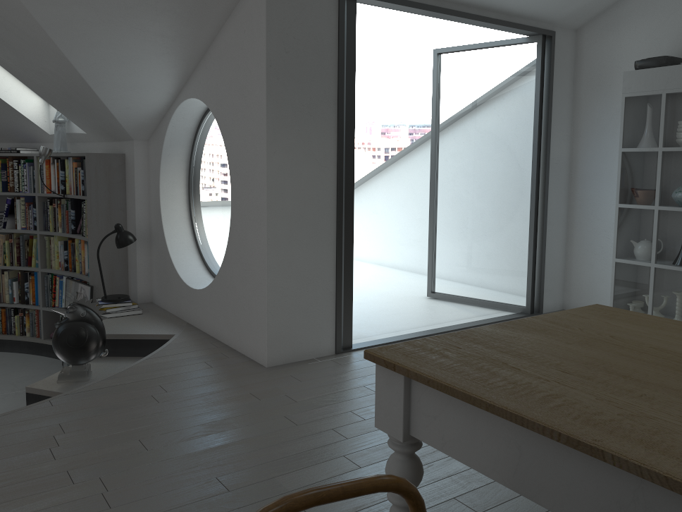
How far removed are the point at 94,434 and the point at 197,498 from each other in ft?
2.73

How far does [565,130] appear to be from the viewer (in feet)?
17.7

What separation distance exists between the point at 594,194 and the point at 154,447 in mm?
4130

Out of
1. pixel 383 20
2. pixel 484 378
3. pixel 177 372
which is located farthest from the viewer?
pixel 383 20

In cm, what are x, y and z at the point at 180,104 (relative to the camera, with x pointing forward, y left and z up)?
(489, 127, 120)

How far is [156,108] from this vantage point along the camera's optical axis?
199 inches

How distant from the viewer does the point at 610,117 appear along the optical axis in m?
5.14

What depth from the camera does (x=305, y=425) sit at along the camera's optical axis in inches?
122

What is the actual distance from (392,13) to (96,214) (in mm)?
15597

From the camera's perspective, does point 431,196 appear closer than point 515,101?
Yes

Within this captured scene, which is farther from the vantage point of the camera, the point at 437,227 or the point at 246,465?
the point at 437,227

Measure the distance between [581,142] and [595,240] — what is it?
2.81ft

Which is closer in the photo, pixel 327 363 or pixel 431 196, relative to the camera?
pixel 327 363

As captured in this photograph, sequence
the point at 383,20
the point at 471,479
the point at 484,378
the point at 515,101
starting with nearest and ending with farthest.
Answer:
1. the point at 484,378
2. the point at 471,479
3. the point at 383,20
4. the point at 515,101

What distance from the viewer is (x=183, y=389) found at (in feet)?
11.7

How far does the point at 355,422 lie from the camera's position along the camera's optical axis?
3143 millimetres

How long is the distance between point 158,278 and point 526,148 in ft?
73.8

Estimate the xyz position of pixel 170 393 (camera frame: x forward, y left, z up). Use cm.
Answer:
(350, 95, -76)

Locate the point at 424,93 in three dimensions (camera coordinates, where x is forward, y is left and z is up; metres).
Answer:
(19.11, -2.58, 5.02)

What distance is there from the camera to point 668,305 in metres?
23.5

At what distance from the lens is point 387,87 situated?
1937cm

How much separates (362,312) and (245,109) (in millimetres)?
2218

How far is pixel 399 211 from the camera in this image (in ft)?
25.1
